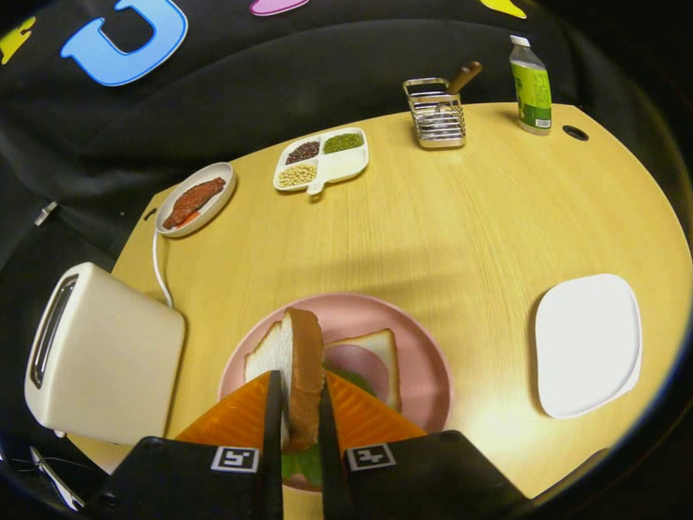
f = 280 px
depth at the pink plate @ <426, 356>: 0.198 metres
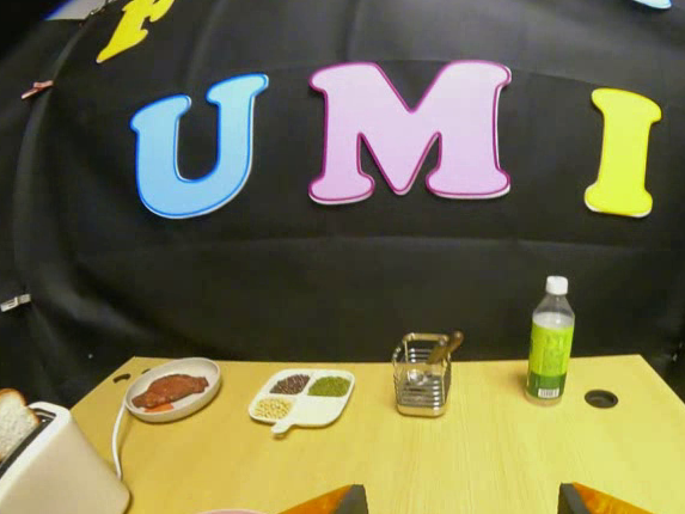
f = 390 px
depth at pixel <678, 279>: 0.606 metres
